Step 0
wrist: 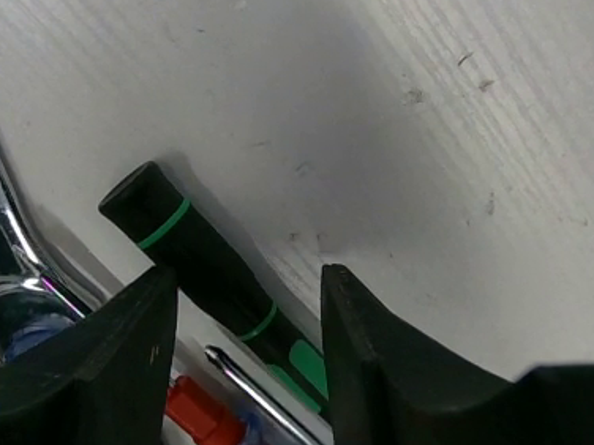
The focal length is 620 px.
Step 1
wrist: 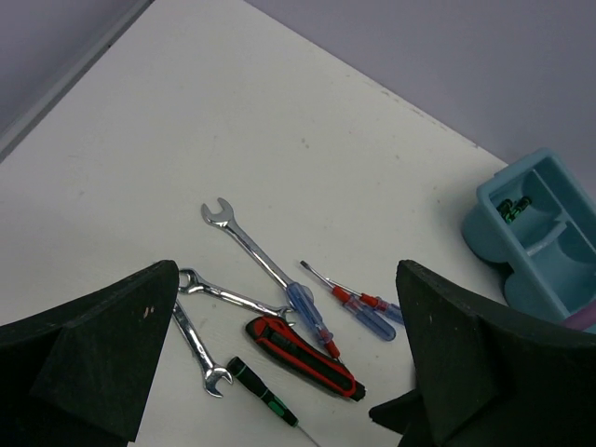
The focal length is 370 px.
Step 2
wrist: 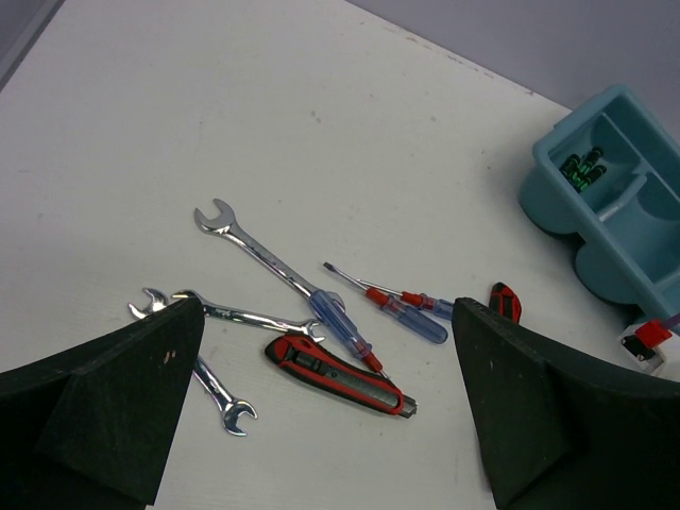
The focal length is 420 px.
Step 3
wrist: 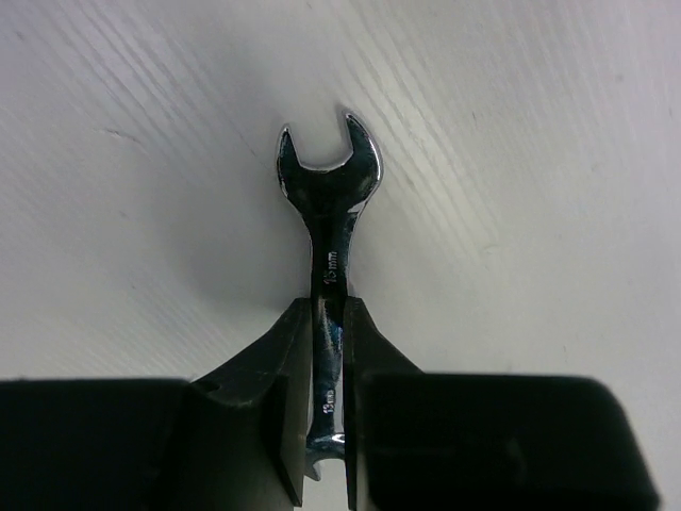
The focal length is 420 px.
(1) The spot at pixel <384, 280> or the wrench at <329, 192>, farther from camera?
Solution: The spot at pixel <384, 280>
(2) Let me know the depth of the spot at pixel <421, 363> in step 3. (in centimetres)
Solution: 17.3 centimeters
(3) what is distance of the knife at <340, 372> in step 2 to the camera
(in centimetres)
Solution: 39.2 centimeters
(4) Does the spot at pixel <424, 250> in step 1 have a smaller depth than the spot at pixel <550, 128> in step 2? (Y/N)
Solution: Y
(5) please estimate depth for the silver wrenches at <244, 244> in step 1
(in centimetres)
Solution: 44.9 centimeters
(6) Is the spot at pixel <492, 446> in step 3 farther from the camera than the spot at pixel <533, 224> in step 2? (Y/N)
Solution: N
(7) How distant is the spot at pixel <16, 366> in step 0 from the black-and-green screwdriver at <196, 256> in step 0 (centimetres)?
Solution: 6.9 centimeters
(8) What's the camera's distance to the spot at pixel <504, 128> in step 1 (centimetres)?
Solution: 72.1 centimeters
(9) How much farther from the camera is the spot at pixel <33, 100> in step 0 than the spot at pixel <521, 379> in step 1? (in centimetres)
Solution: 7.9 centimeters
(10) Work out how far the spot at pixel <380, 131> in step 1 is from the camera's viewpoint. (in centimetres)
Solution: 65.2 centimeters
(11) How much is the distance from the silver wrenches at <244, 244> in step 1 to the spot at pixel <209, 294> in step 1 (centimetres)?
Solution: 7.6 centimeters
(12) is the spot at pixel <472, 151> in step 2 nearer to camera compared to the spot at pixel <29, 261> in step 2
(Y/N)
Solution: N
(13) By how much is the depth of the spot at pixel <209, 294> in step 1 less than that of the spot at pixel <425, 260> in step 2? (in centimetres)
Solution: 9.0 centimeters
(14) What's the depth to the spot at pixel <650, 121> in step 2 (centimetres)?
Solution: 63.7 centimeters
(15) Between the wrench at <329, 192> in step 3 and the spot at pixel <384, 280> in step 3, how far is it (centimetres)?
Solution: 4.4 centimeters
